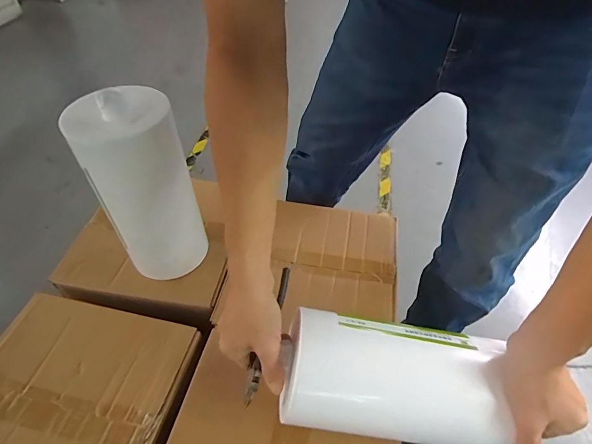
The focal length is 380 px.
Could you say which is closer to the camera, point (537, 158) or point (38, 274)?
point (537, 158)

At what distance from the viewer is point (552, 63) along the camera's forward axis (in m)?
0.394

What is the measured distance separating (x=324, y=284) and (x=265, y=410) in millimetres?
213

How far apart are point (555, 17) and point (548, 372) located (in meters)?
0.351

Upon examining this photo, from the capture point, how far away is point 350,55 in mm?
556

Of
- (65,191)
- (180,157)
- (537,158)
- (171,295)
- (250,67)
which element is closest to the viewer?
(250,67)

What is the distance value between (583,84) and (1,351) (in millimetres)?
777

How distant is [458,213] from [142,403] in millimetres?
509

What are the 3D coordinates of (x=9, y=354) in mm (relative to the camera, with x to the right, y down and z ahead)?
(-388, 180, 510)

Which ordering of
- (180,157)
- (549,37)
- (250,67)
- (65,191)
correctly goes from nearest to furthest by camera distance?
1. (250,67)
2. (549,37)
3. (180,157)
4. (65,191)

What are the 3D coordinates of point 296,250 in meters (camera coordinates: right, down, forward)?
(0.000, 0.050, 0.661)

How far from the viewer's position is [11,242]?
1.020 meters

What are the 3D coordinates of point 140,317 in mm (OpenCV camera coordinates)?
(-233, 143, 563)

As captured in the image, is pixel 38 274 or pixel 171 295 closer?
pixel 171 295

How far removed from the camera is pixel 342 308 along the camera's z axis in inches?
22.92

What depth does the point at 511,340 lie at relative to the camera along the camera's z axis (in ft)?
1.337

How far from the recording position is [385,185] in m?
1.312

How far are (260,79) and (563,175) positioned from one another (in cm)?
36.4

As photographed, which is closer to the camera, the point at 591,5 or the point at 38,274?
the point at 591,5

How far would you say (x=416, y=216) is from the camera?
1313 mm

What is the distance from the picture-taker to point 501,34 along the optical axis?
1.336 feet

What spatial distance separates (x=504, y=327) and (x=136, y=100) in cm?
107.4

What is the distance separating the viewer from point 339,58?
57.8 centimetres
